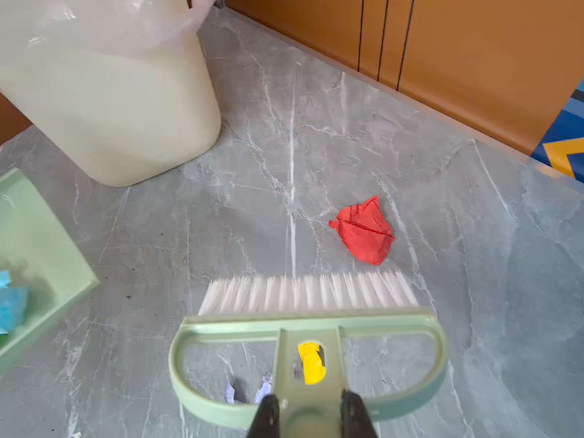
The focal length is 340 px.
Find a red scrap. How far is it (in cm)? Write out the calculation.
Pixel: (364, 232)
Endpoints: (344, 243), (389, 224)
Span in pixels = √((389 - 344)² + (243 - 224)²) = 49 px
Real span ≈ 5.5 cm
Depth = focal length · real span / span in pixels = 340 · 5.5 / 49 = 38.2 cm
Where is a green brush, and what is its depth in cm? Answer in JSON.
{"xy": [310, 329], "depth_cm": 11.6}
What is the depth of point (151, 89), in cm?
34.5
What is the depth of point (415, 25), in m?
0.435
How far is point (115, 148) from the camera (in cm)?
37.7
